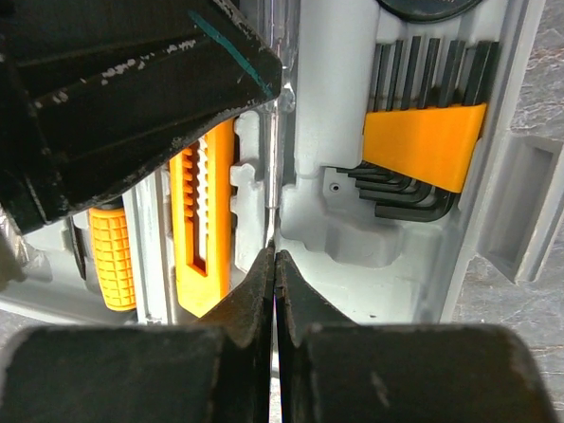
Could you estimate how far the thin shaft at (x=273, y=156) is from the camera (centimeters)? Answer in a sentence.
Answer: Seen from the camera, the thin shaft at (x=273, y=156) lies at a depth of 13.7 cm.
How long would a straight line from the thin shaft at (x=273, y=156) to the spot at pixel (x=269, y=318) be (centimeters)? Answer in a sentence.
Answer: As the crow flies, the thin shaft at (x=273, y=156) to the spot at pixel (x=269, y=318) is 7.0 cm.
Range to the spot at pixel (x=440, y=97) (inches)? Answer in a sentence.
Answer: The camera sees the spot at pixel (x=440, y=97) at a depth of 4.5 in.
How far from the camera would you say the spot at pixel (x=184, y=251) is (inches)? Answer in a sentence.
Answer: The distance from the camera to the spot at pixel (x=184, y=251) is 6.1 in.
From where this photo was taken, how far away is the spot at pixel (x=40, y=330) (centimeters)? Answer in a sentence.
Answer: The estimated depth of the spot at pixel (x=40, y=330) from the camera is 3.5 cm.
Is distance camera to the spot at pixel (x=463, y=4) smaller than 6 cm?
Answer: No
